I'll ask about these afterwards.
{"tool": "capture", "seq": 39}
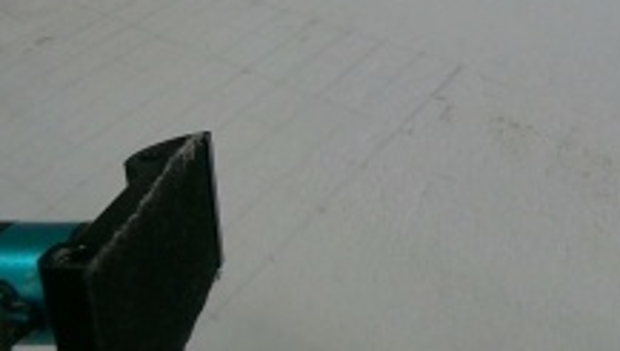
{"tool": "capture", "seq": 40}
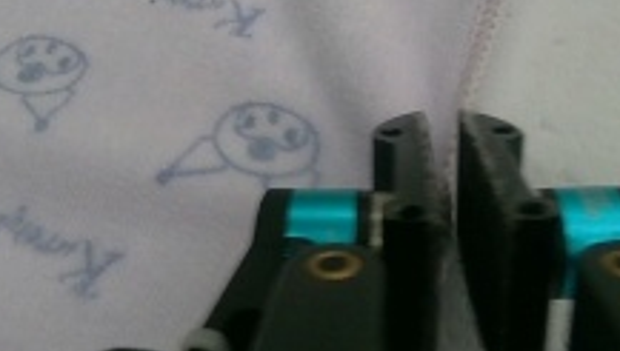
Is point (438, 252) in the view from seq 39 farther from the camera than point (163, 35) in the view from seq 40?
yes
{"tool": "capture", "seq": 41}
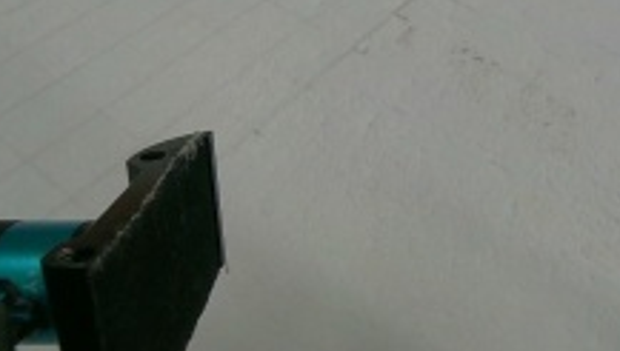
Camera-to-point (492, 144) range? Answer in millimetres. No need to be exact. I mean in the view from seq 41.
181 mm
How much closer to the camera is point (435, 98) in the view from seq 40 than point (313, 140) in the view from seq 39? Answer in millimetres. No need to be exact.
110 mm
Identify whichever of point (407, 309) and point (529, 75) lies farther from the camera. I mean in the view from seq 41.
point (529, 75)
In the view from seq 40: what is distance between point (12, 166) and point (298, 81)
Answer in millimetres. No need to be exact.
59 mm
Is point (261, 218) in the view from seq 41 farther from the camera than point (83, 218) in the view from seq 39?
no
